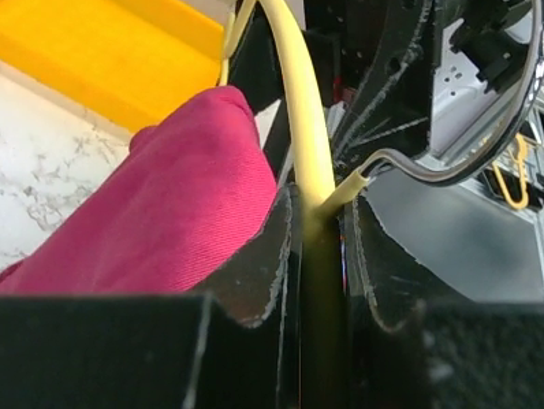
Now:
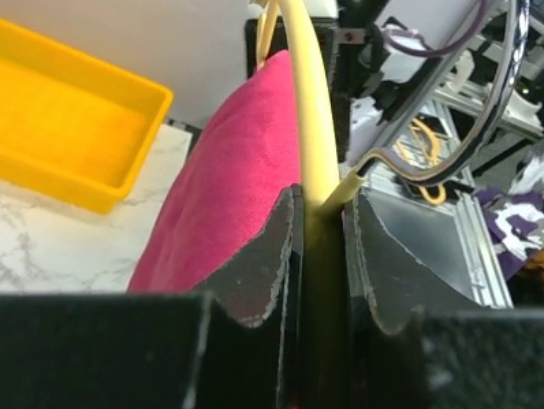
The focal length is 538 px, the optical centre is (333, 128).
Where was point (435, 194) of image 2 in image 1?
[517, 198]
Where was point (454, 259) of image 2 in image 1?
[528, 268]
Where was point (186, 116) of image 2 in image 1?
hidden
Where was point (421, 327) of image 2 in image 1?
on the gripper
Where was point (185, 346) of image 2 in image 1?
on the gripper
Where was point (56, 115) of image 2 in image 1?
[157, 63]
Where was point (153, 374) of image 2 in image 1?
on the gripper
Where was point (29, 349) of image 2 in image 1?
on the gripper
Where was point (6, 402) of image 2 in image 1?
on the gripper
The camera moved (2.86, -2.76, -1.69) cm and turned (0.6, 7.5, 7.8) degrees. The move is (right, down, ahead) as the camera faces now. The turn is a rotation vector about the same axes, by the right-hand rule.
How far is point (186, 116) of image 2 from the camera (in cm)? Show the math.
Match in image 1: hidden, so can't triangulate
Depth ≈ 96.9 cm
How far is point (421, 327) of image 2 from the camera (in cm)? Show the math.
Match in image 1: it moves with the camera, so can't triangulate
Depth ≈ 3.6 cm
